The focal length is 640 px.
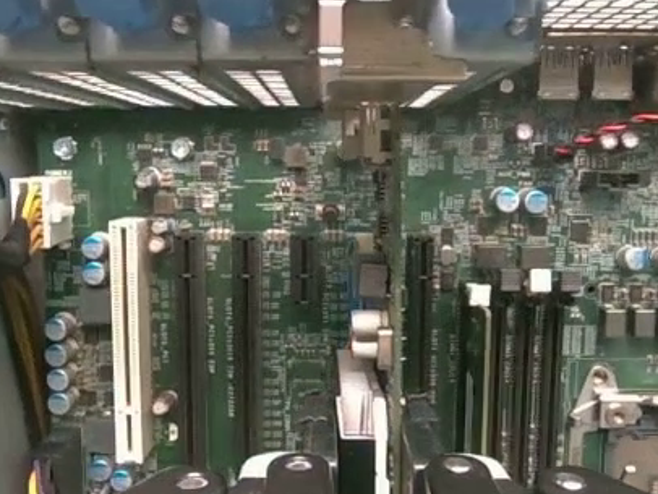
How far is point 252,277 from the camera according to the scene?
22.1 cm

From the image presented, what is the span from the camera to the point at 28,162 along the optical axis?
0.761 ft

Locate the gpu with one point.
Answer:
(360, 417)

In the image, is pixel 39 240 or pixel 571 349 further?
pixel 571 349

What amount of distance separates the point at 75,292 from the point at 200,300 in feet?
0.15

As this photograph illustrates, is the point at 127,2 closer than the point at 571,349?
Yes

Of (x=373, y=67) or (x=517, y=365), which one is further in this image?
(x=517, y=365)

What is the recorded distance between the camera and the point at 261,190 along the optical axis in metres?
0.23

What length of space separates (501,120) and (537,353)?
0.278ft

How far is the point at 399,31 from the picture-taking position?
0.12m

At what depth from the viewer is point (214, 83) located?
150 mm

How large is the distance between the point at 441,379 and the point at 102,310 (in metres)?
0.12

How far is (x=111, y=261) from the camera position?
0.711 ft

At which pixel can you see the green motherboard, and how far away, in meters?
[287,316], 0.233 meters

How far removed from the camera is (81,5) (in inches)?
4.09

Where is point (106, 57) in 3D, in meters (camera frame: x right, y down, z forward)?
(-0.041, -0.035, 0.117)

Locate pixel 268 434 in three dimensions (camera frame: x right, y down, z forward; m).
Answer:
(-0.022, 0.069, 0.238)

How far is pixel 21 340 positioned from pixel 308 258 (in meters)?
0.10

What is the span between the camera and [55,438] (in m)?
0.23
